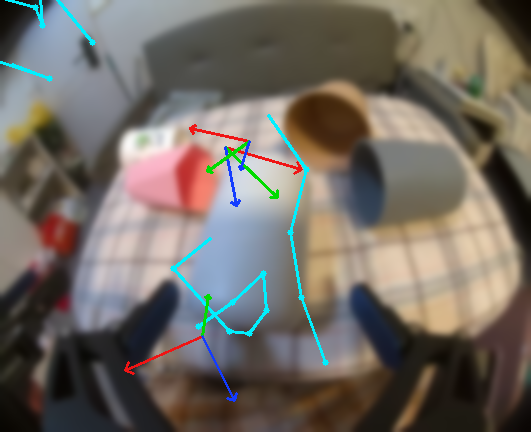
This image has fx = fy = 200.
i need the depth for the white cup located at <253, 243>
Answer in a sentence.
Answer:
The white cup located at <253, 243> appears at a camera distance of 10.1 cm.
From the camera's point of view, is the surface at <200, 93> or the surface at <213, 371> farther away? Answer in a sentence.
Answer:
As for the surface at <213, 371> and the surface at <200, 93>, the farther away is the surface at <200, 93>.
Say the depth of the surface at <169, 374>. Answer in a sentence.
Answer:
The surface at <169, 374> is at a depth of 13.0 cm.
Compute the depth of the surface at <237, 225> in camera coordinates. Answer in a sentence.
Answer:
The surface at <237, 225> has a depth from the camera of 10.6 cm.
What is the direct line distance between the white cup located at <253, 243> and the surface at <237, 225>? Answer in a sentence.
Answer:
From the white cup located at <253, 243> to the surface at <237, 225> it is 1.3 cm.
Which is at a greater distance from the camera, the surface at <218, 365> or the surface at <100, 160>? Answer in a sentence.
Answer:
Comparing the surface at <100, 160> and the surface at <218, 365>, the more distant object is the surface at <100, 160>.
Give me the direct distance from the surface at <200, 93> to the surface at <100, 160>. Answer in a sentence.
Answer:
distance from the surface at <200, 93> to the surface at <100, 160> is roughly 51.0 cm
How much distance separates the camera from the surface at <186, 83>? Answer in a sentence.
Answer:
The distance from the camera to the surface at <186, 83> comes out to 72.9 cm.
